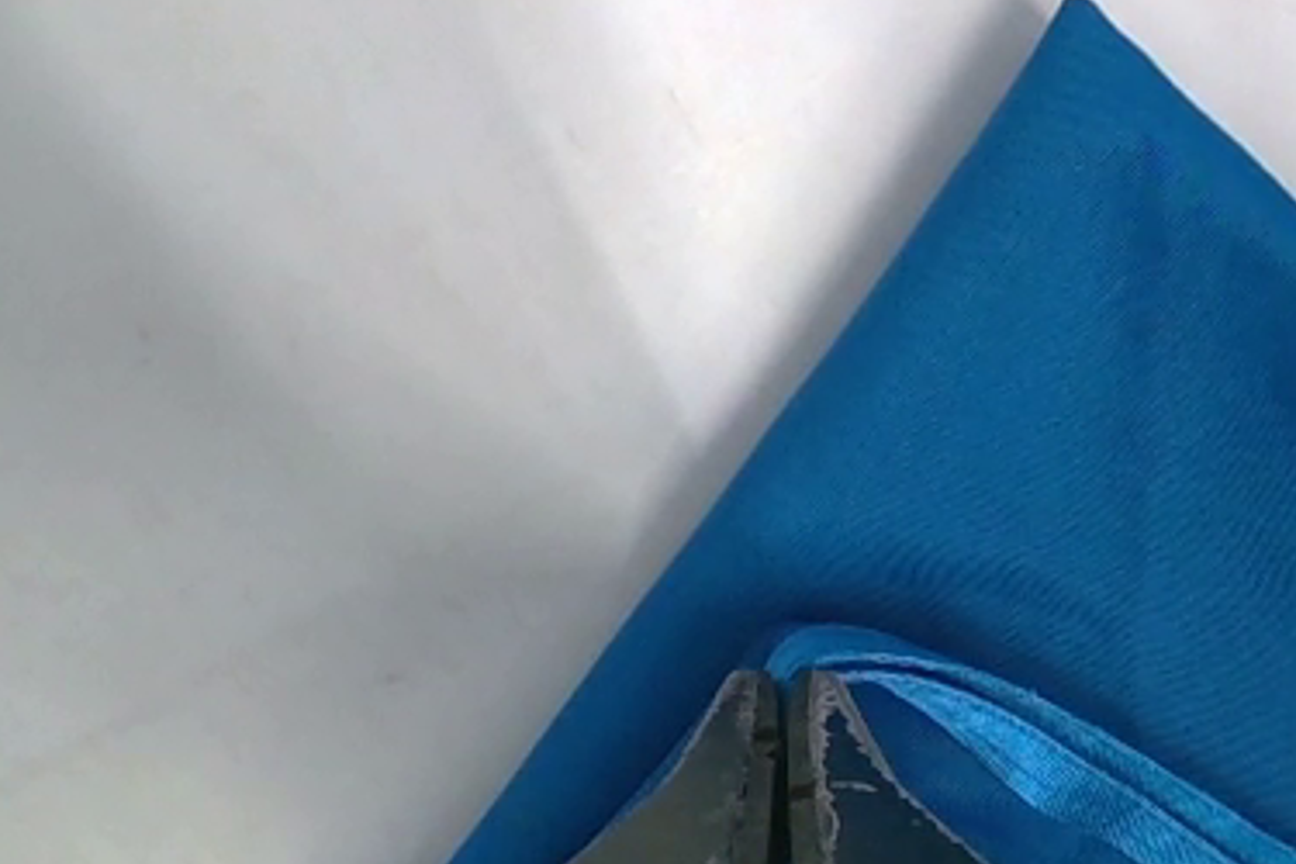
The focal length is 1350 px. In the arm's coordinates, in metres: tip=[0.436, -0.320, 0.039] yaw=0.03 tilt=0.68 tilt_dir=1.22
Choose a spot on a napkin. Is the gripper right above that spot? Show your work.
Napkin: pixel (1235, 571)
Spot straight below the gripper: (730, 641)
Offset right in the picture: about 0.073 m
Offset up in the picture: about 0.002 m
Picture right, in the arm's axes = (cos(yaw), sin(yaw)) = (cos(0.03), sin(0.03)) = (1.000, 0.030)
Picture up, in the arm's axes = (-sin(yaw), cos(yaw)) = (-0.030, 1.000)
Move = offset right * picture right + offset up * picture up = 0.073 * (1.000, 0.030) + 0.002 * (-0.030, 1.000) = (0.073, 0.004) m
Target = tip + move = (0.436, -0.320) + (0.073, 0.004) = (0.509, -0.316) m
Distance to move = sqrt(0.073^2 + 0.004^2) = 0.073 m
Lined up (within 0.02 m)? 0.073 >= 0.02, so no
